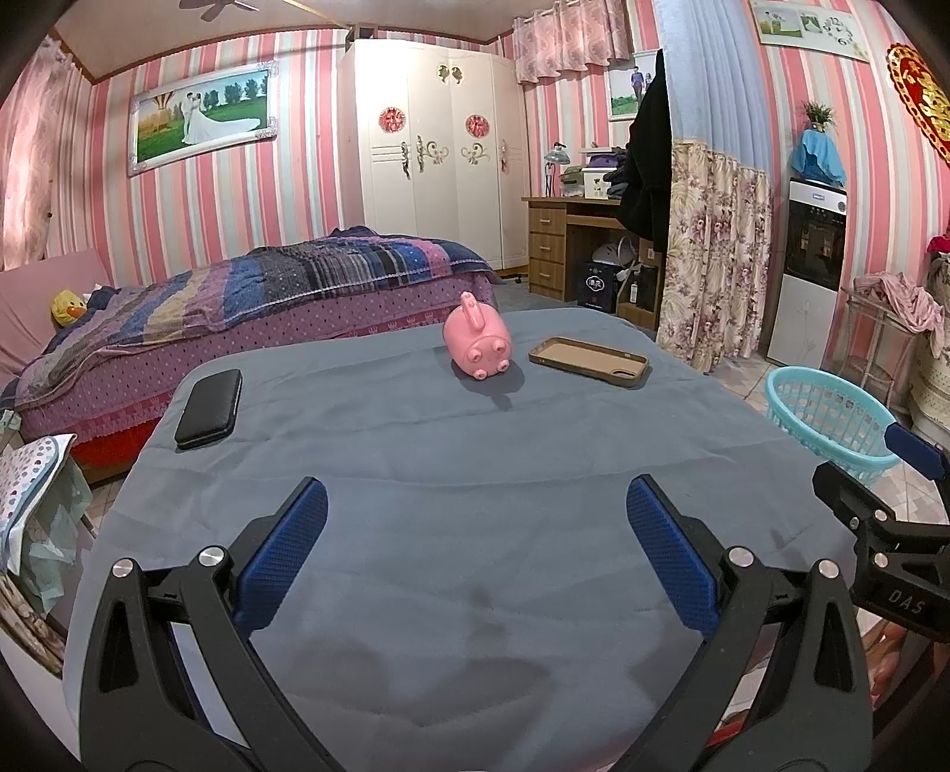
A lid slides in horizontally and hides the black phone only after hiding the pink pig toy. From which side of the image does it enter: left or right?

Right.

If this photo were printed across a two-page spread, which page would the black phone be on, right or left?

Left.

